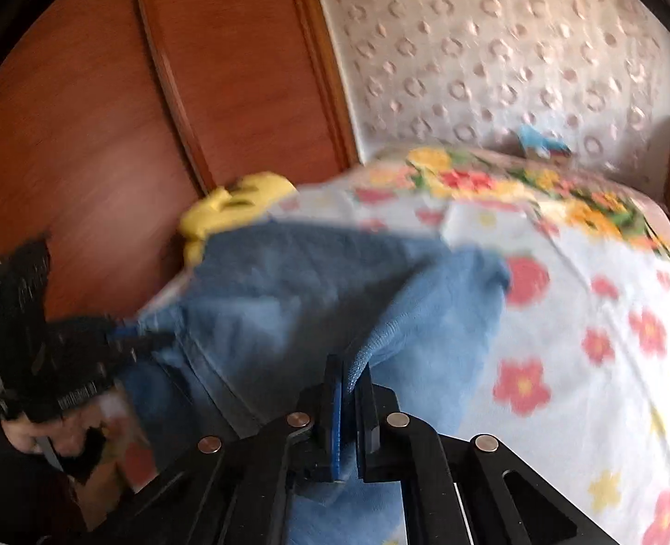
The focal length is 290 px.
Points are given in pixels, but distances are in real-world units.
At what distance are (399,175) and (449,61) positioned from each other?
1.15 m

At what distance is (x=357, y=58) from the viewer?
1743 millimetres

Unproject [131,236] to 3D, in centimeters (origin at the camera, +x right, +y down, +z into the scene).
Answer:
(-56.1, -10.7, 65.5)

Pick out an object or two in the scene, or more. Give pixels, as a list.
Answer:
- pants (301, 294)

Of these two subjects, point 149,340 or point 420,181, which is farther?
point 420,181

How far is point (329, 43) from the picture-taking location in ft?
5.48

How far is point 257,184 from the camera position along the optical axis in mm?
840

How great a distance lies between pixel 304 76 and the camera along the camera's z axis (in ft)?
3.31

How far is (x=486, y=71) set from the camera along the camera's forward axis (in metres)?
1.35

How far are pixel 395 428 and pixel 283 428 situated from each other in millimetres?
32

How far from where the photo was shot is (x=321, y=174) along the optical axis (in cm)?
123.7

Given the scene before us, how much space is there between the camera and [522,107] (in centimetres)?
137.3

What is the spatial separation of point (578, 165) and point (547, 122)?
13.61 inches

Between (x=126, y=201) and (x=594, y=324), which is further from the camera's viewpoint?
(x=126, y=201)

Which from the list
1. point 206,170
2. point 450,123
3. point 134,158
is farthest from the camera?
point 450,123

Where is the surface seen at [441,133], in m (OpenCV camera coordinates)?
(0.759, -1.020, 1.844)

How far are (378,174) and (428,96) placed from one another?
1084 millimetres

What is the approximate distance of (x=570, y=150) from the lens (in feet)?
4.07
